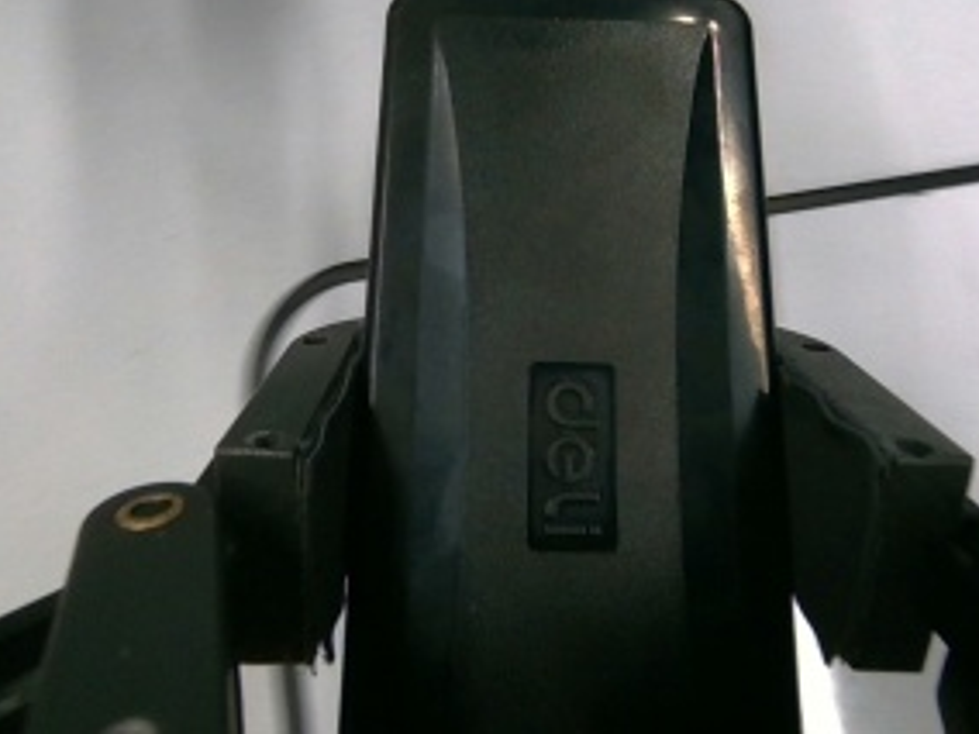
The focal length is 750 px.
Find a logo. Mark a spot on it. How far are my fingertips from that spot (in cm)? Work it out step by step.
Where the fingertips would meet: at (537, 363), depth ≈ 11.2 cm
Logo: at (573, 398), depth ≈ 7.8 cm
Ahead = object depth − fingertip depth = 7.8 − 11.2 = -3.4 cm
Right of the fingertips ≈ 0.1 cm
Down from the fingertips ≈ 0.2 cm
Distance = √(ahead² + right² + down²) = √((-3.4)² + 0.1² + 0.2²) = 3.4 cm
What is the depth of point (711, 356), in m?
0.079
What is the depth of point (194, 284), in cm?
12.3
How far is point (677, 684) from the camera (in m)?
0.071
